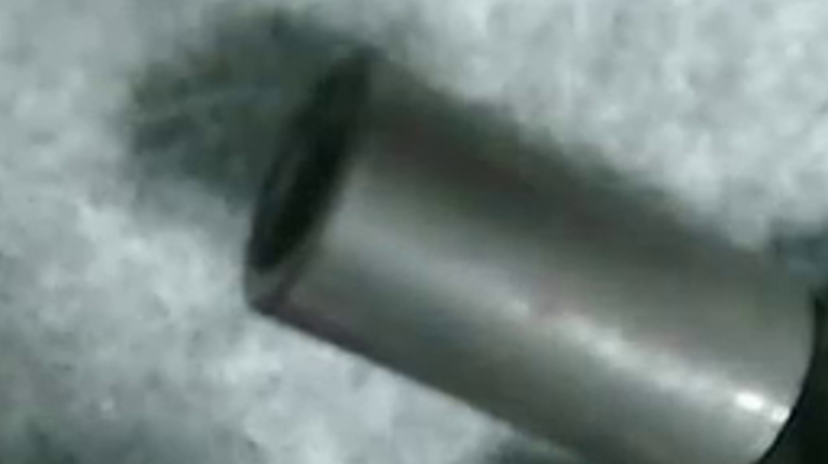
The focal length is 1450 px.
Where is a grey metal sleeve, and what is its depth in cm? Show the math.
Position in the image: (426, 240)
Endpoints: (278, 164), (785, 417)
Span in pixels = sqrt((785 - 278)**2 + (417 - 164)**2) = 567 px
True span ~ 3.7 cm
Distance from the camera = focal length * true span / span in pixels = 1450 * 3.7 / 567 = 9.5 cm
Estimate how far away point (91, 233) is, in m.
0.10
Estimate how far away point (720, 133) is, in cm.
10.1
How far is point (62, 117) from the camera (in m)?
0.10
